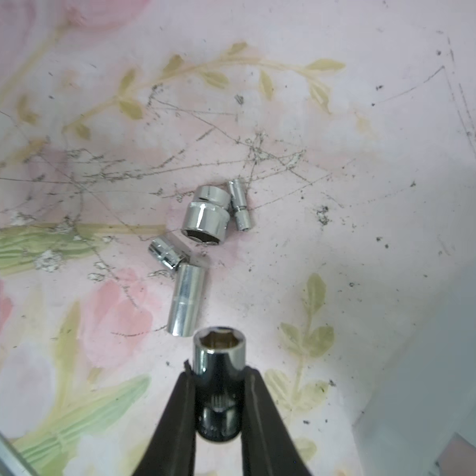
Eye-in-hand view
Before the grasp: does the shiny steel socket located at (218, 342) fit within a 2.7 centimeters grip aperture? yes
